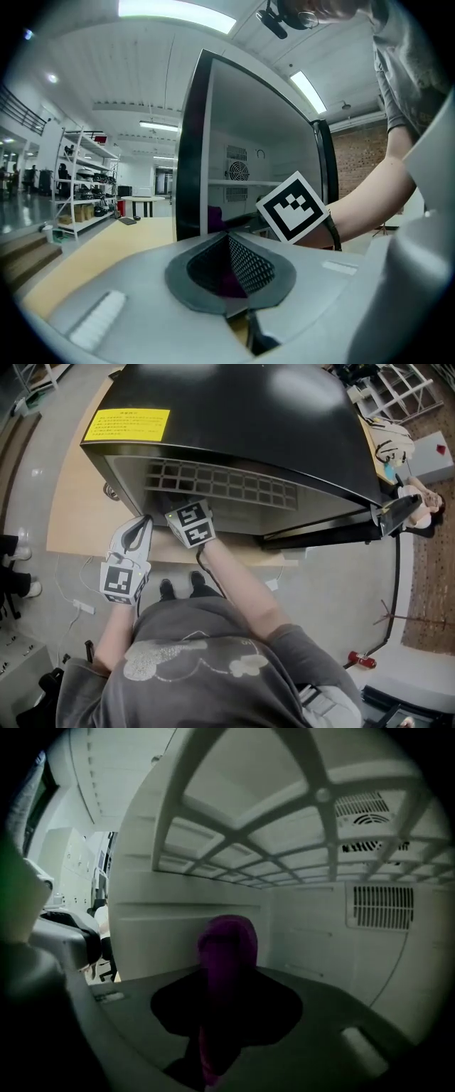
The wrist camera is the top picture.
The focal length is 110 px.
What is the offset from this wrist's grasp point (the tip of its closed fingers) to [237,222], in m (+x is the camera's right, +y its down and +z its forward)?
(0.014, 0.028, 0.086)

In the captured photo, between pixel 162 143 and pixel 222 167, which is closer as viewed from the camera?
pixel 222 167

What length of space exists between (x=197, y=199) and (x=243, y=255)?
0.208 ft

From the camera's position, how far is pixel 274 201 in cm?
11.7

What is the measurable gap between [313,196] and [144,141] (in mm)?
4624

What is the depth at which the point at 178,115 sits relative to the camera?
7.459 feet

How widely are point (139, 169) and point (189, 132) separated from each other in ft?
17.252

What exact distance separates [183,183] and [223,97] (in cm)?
21.8

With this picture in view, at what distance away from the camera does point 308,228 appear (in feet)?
0.318

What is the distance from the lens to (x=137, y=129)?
2.583 metres

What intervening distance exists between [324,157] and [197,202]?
402 millimetres

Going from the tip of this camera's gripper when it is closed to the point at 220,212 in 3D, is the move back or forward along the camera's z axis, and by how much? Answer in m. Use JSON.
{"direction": "forward", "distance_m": 0.086}

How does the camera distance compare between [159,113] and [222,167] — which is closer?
[222,167]

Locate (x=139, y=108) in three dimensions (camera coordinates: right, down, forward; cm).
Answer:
(-203.2, -167.4, 179.5)

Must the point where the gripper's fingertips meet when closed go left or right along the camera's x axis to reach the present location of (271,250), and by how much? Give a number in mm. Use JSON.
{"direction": "right", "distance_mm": 24}

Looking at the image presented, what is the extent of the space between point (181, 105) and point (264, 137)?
2565 millimetres

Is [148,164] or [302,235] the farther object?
[148,164]

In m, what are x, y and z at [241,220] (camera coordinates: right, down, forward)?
(0.029, 0.078, 0.197)

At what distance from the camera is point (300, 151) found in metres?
0.335

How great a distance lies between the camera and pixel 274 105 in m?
0.218

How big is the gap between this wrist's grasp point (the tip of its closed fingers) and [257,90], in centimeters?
25.9

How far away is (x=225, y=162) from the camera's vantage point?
0.357m

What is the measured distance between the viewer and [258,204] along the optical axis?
0.399 feet

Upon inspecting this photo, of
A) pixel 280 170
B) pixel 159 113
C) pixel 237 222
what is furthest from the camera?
pixel 159 113

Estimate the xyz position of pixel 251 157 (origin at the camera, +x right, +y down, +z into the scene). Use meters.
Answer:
(0.102, -0.094, 0.416)

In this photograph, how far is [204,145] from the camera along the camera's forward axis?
0.342ft

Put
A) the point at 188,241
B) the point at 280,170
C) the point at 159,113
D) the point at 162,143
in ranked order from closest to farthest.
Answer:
1. the point at 188,241
2. the point at 280,170
3. the point at 159,113
4. the point at 162,143
